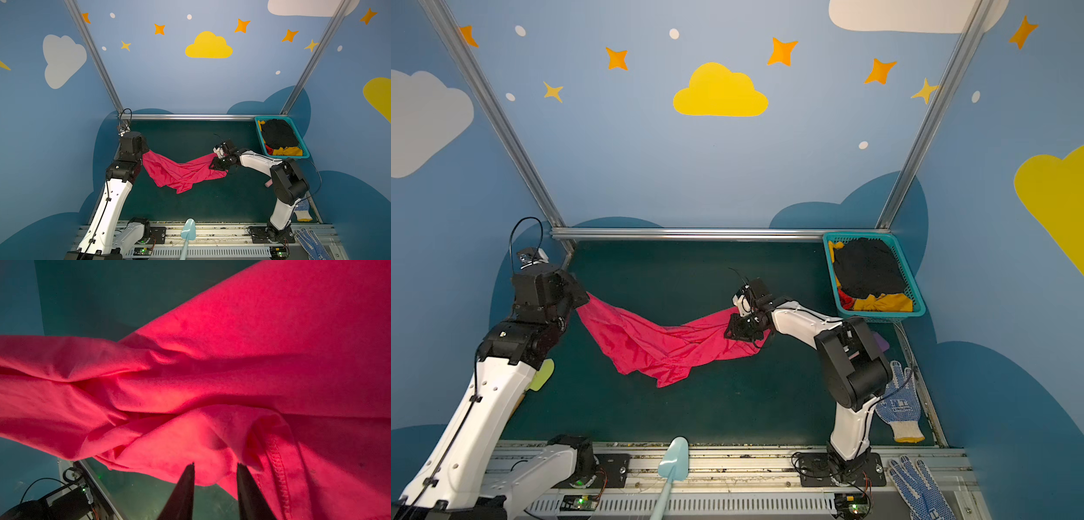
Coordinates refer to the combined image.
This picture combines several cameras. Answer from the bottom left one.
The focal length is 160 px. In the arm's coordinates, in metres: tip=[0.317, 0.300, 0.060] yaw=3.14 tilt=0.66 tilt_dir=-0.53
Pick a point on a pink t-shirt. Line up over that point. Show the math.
Pink t-shirt: pixel (278, 351)
Spot straight below the gripper: (230, 455)
Error right in the image: about 0.027 m
Error up in the image: about 0.071 m
Image right, in the arm's axes = (cos(yaw), sin(yaw)) = (cos(3.14), sin(3.14)) = (-1.000, 0.002)
Image up, in the arm's axes = (-sin(yaw), cos(yaw)) = (-0.002, -1.000)
Move = error right * image right + error up * image up = 0.027 * (-1.000, 0.002) + 0.071 * (-0.002, -1.000) = (-0.027, -0.071) m
Goal = tip + move = (0.317, 0.300) + (-0.027, -0.071) = (0.290, 0.229) m
Length of the move = sqrt((-0.027)^2 + (-0.071)^2) = 0.076 m
Lined up before moving (within 0.02 m)? 0.076 >= 0.02, so no
